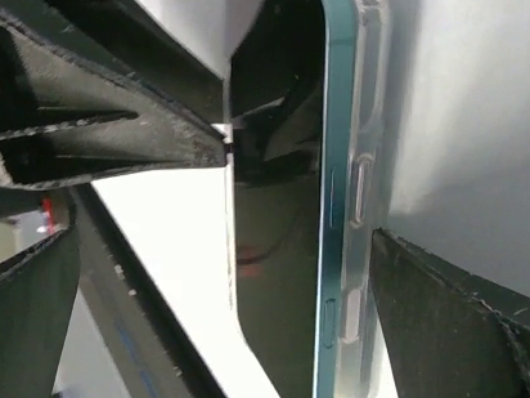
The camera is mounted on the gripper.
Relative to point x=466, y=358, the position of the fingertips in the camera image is higher.
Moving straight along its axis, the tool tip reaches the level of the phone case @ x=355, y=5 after 2.9cm.
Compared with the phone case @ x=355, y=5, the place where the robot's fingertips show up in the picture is lower.
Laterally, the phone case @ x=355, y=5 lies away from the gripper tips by 3.2cm to the right.
